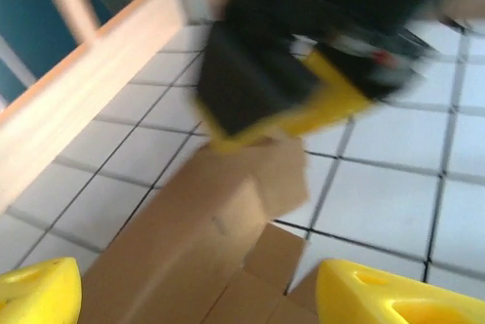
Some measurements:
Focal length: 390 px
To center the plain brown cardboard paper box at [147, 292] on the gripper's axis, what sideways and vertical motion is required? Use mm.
27 millimeters left, then 102 millimeters down

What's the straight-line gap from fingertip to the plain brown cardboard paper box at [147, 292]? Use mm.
137 millimeters

